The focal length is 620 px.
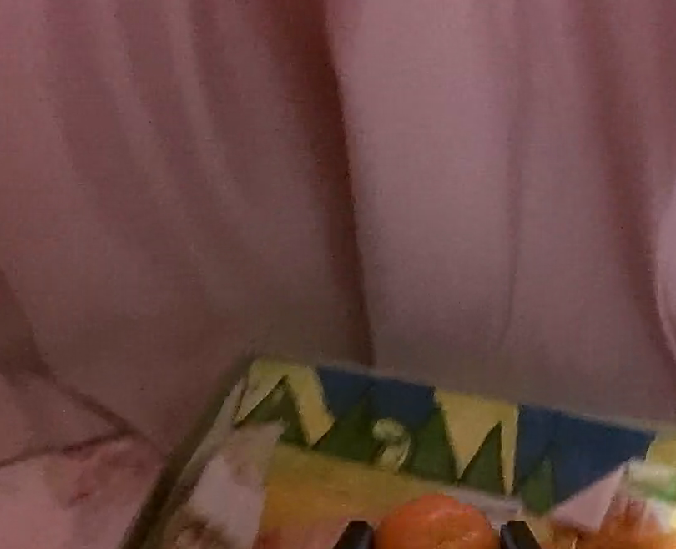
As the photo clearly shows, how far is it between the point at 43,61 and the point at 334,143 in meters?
0.185

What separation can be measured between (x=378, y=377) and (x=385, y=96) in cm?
17.0

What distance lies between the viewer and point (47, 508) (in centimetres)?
26.0

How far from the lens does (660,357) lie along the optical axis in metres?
0.427

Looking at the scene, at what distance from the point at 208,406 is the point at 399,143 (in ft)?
0.606

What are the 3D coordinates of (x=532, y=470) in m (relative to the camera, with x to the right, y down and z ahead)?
(0.117, 0.117, 0.346)

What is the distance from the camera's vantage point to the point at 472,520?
125mm

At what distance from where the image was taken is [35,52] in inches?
11.33

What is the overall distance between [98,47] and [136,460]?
22.8cm

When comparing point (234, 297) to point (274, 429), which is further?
point (234, 297)

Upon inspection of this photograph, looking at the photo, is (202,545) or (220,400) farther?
(220,400)

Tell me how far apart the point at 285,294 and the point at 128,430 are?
5.45 inches

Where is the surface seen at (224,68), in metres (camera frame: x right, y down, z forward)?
(-0.072, -0.129, 0.368)

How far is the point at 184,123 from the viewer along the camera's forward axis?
362mm

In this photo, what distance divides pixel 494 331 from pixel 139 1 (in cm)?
32.9

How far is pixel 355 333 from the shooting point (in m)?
0.431

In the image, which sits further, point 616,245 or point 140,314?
point 616,245

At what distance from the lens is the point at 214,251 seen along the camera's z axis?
394 mm

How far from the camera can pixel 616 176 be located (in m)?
0.405

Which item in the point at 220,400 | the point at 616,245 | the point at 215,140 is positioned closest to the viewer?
the point at 220,400

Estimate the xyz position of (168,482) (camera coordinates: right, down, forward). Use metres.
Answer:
(-0.078, 0.089, 0.259)

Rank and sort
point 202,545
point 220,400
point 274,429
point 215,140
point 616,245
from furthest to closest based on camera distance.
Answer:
point 616,245 > point 215,140 > point 220,400 > point 274,429 > point 202,545

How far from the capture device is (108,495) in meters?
0.281
